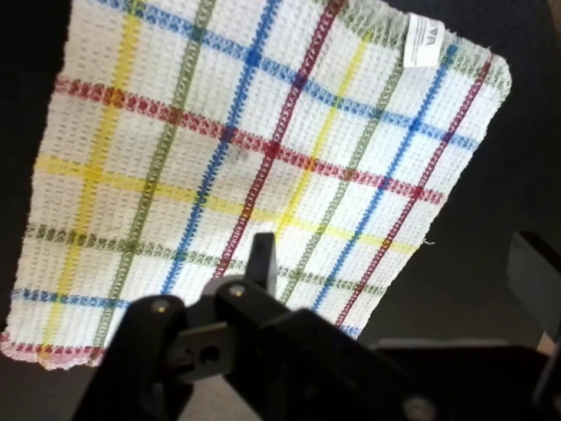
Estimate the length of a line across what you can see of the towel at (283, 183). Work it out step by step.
Physical span ≈ 26.6 cm
Opposite edges: (32, 183), (456, 183)
Span in the image = 456 - 32 = 424 px
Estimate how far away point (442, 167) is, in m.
0.306
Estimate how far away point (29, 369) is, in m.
0.274
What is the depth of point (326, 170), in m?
0.276
